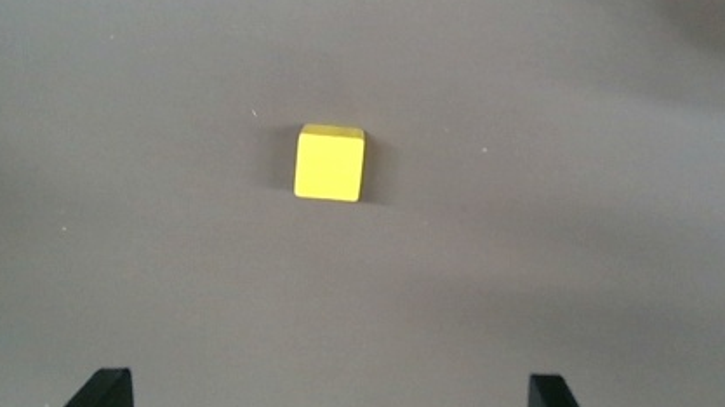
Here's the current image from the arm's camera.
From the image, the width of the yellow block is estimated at 4.9 centimeters.
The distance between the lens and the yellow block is 51.2 centimeters.
